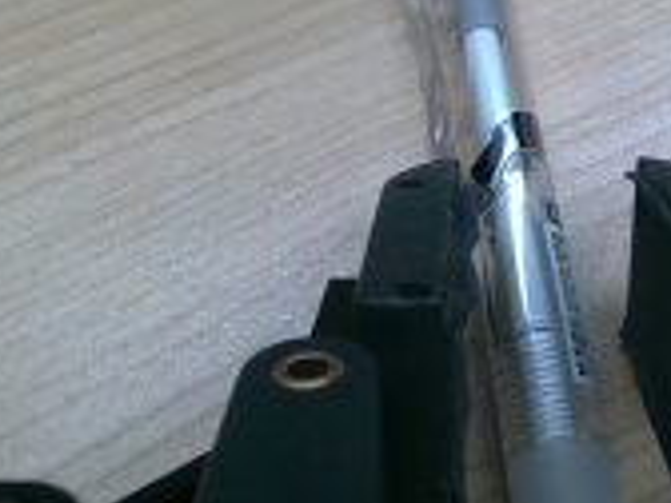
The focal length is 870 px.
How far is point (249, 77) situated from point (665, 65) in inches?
2.47

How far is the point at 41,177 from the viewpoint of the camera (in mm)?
129

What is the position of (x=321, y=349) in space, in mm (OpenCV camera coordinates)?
(-1, 8, 71)

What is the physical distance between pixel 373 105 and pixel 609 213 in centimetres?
3.8

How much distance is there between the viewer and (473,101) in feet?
0.333

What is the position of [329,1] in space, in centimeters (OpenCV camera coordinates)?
(-0.1, -3.9, 13.6)

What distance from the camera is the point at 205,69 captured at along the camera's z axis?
0.438 ft

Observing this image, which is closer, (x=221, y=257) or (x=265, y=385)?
(x=265, y=385)

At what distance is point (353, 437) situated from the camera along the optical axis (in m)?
0.062

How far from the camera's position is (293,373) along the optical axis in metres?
0.071

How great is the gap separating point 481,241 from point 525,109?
0.019 m

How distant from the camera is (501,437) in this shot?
0.089 metres

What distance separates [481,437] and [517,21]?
0.068 m

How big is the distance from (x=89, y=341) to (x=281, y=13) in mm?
57

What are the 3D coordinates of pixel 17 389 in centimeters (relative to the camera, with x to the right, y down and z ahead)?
(-3.9, 1.7, 11.7)

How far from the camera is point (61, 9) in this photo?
0.142 metres

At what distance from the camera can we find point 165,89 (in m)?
0.133

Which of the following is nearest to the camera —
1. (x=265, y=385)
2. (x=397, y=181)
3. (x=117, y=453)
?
(x=265, y=385)

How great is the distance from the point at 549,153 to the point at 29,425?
0.075m

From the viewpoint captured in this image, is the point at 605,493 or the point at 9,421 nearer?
the point at 605,493

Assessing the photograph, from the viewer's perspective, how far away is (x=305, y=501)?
58 mm

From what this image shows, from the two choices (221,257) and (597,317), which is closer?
(597,317)

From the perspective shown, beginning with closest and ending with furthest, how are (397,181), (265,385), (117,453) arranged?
(265,385) < (397,181) < (117,453)
